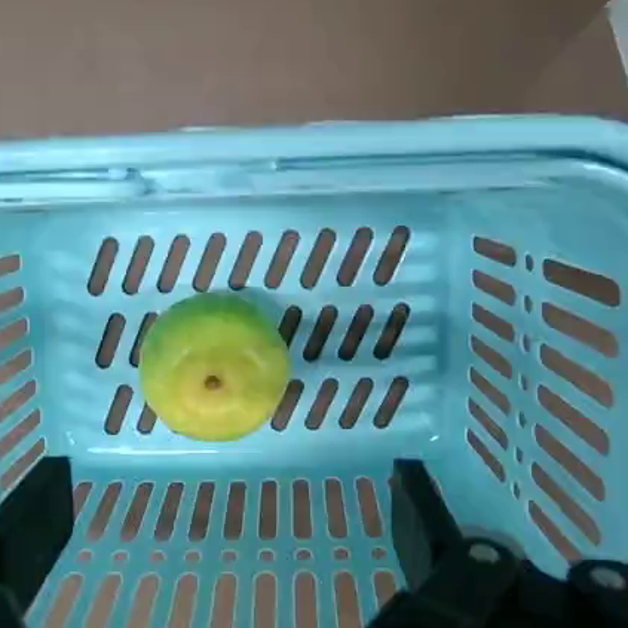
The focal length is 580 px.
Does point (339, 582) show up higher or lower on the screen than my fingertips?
lower
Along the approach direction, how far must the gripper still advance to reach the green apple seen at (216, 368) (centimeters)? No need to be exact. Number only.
14
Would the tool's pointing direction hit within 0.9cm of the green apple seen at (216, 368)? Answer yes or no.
no
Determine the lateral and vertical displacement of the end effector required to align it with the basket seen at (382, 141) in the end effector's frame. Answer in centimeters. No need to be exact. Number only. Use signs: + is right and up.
4, 9
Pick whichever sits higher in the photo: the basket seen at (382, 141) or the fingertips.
the basket seen at (382, 141)
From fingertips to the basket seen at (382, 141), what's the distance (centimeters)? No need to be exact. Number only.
10
